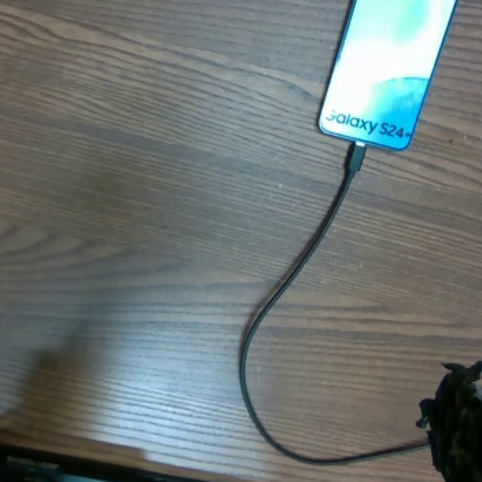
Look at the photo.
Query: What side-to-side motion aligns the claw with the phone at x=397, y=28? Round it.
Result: 0.16m to the right.
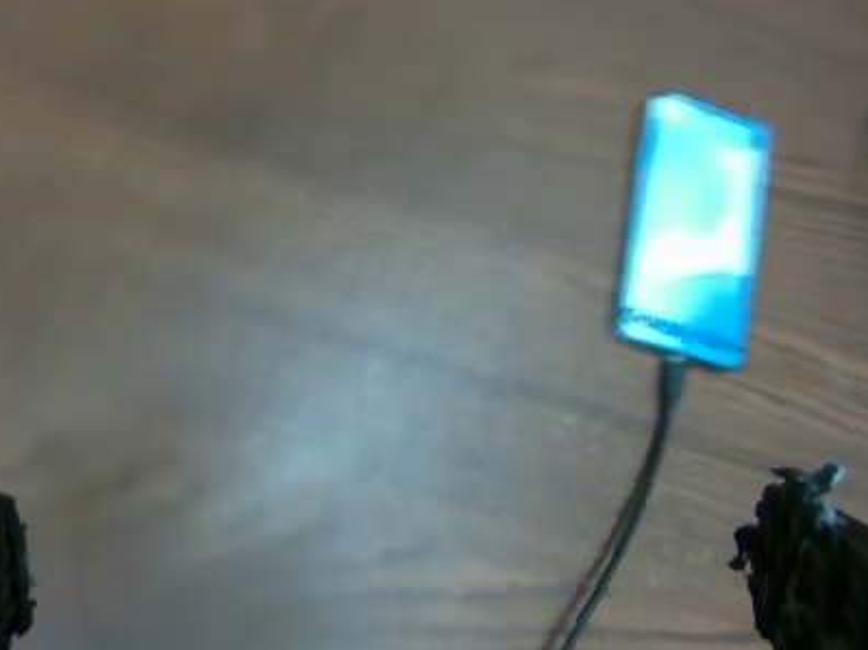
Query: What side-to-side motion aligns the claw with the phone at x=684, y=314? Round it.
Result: 0.17m to the right.
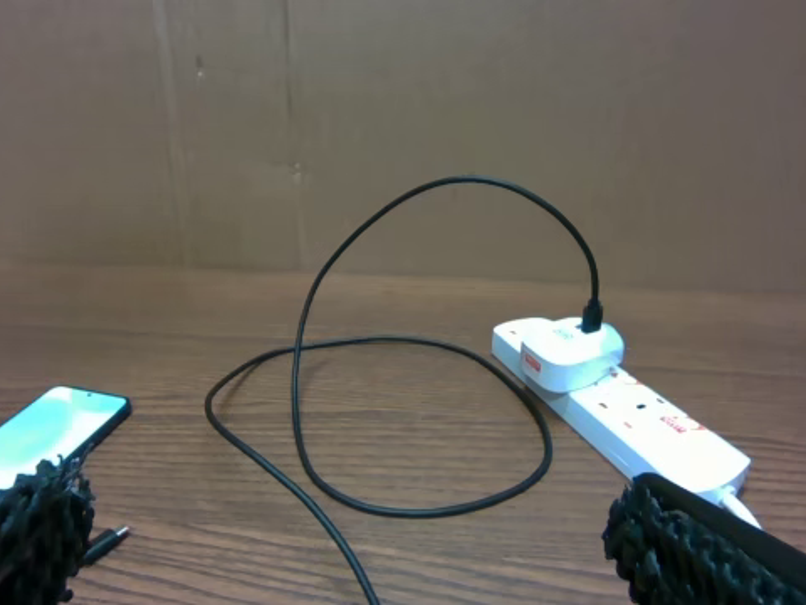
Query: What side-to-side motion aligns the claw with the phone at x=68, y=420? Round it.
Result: 0.21m to the left.
